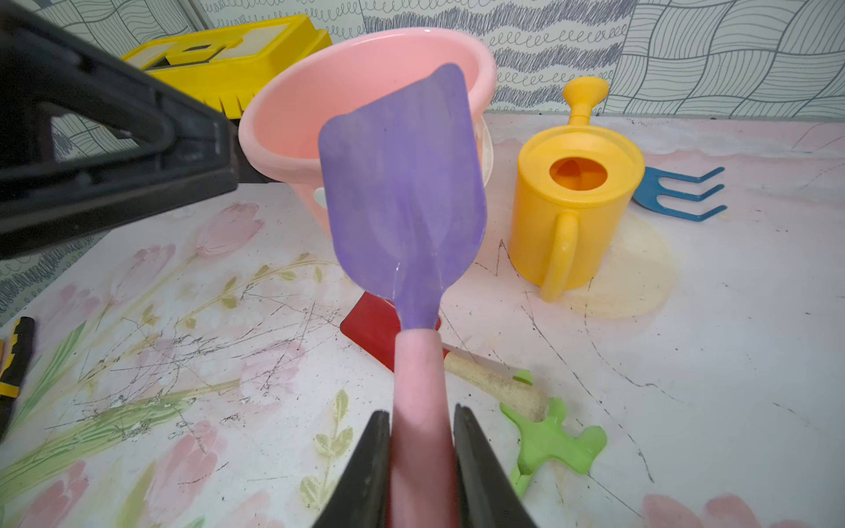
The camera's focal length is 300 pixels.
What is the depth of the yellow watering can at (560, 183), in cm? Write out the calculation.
True size ≈ 8.9 cm
Endpoints: (518, 163), (622, 213)
Size in the image = √((622 − 518)² + (213 − 163)²) = 115 px
Depth = focal length × true size / size in the image = 300 × 8.9 / 115 = 23.2 cm
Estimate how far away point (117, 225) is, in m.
0.096
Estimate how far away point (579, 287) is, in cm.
30.8
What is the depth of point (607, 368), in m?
0.260
